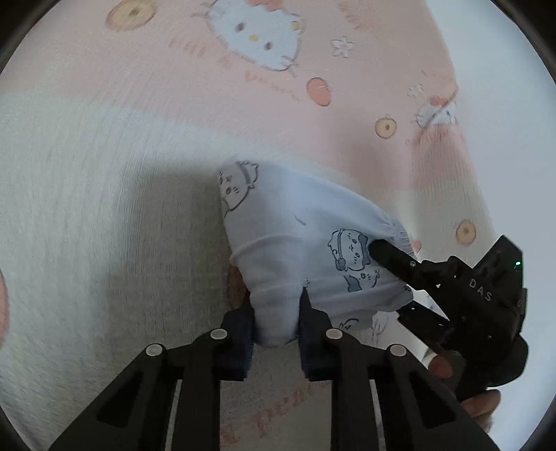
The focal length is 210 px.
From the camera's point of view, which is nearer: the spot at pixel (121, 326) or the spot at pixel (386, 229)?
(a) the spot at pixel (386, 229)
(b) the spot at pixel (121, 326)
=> b
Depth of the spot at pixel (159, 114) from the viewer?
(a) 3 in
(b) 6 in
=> b
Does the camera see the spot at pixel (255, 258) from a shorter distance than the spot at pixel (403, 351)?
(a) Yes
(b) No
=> b
